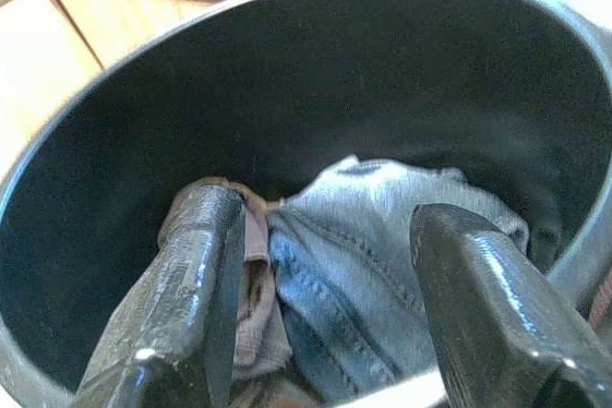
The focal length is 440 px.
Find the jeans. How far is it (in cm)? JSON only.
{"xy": [347, 286], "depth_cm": 31.3}
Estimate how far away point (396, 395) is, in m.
0.10
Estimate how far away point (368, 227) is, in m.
0.35
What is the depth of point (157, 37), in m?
0.34
